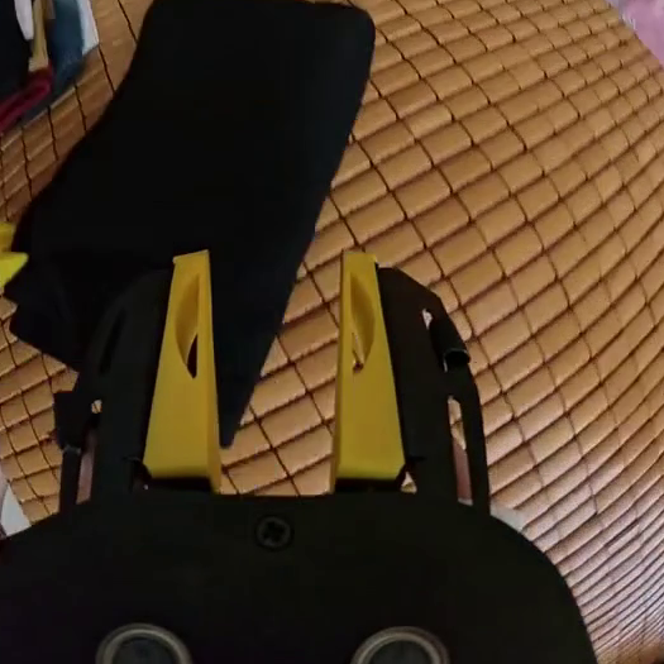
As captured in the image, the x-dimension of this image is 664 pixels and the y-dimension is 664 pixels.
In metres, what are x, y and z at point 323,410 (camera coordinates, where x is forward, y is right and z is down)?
(0.209, -0.005, 0.046)

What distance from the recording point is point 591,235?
20.6 centimetres

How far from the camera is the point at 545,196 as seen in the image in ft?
0.674

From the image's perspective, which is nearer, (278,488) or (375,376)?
(375,376)

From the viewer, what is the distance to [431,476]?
0.221 ft

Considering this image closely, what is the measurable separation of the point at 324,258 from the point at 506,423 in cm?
15.3

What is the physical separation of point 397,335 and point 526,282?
16.1cm

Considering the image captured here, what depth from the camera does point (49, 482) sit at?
206mm

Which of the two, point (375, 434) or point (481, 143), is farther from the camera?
point (481, 143)

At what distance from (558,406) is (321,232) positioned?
0.626 feet

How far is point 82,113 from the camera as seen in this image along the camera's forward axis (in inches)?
7.90

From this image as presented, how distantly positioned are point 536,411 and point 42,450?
13.52 inches

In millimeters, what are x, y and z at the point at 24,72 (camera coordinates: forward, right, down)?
(147, -228, -184)

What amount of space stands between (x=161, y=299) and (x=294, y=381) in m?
0.128

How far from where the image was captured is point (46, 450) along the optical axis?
0.205 meters

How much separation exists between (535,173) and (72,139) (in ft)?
1.153

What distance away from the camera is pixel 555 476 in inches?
8.33

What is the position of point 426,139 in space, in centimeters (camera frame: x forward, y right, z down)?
(20.4, 6.6, -12.0)

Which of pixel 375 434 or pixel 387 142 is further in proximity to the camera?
pixel 387 142

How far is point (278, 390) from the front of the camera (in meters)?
0.208

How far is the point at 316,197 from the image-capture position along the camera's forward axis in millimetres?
195
